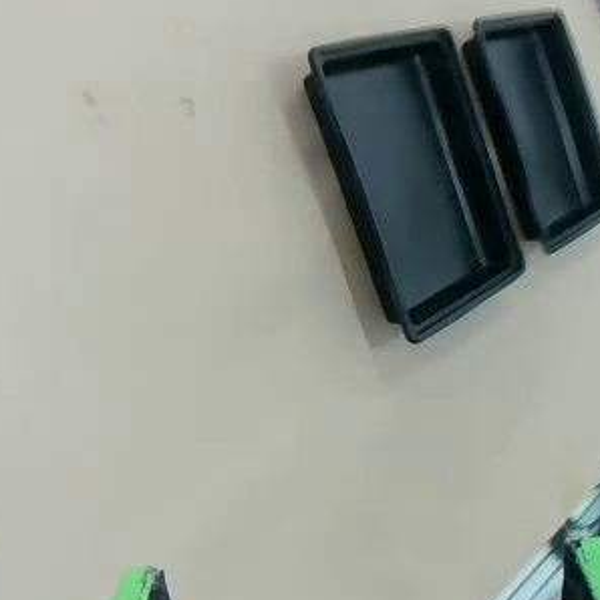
If the shallow black plastic tray seen at (409, 152) swapped spots with whatever lies at the centre of the frame, would the shallow black plastic tray seen at (409, 152) head left or right?
=> left
Suppose the planner flips the frame vertically. Which side, right or left, holds the shallow black plastic tray seen at (409, 152)?
=> right
